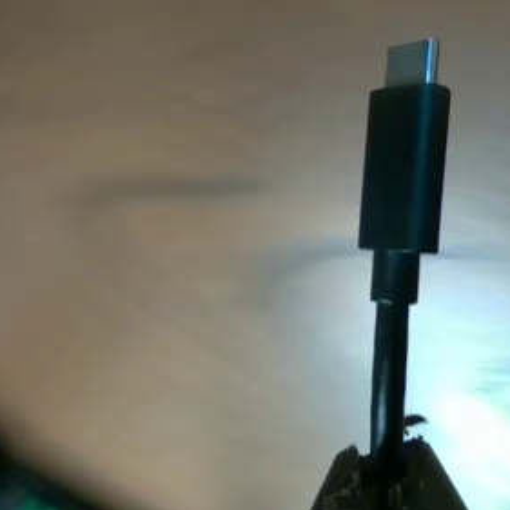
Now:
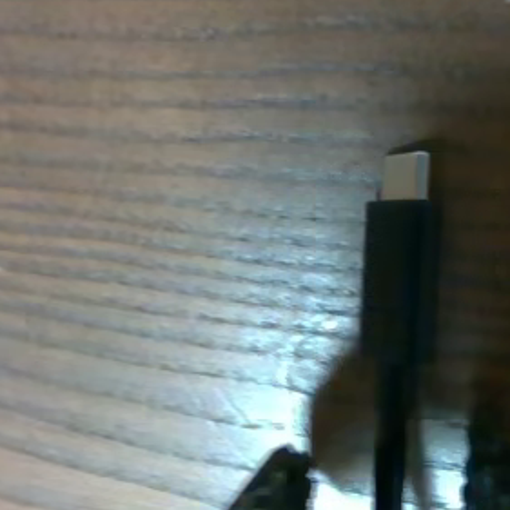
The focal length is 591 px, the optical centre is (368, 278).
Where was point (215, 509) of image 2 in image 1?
[493, 208]
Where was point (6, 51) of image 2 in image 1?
out of view
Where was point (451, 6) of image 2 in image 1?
out of view
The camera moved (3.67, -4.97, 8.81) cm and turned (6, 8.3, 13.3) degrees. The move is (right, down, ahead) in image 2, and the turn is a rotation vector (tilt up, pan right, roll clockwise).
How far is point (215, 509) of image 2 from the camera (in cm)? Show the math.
In image 1: (493, 208)
Lens distortion: small
Without the rotation = (493, 208) rotated by (-6, -8.3, -13.3) degrees = (394, 254)
Disparity in y = 254 - 509 = -255 px
Pixels from centre = 254 - 278 = -24 px
Depth = (focal length × move down - pixels from centre × move ahead) / disparity = (591 × (-4.97) - (-24) × 8.81) / (-255) = (-2937.27 - (-211.44)) / (-255) = -2725.83 / (-255) = 10.7 cm
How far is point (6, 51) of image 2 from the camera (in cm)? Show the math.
In image 1: out of view, so can't triangulate
Estimated depth ≈ 9.3 cm
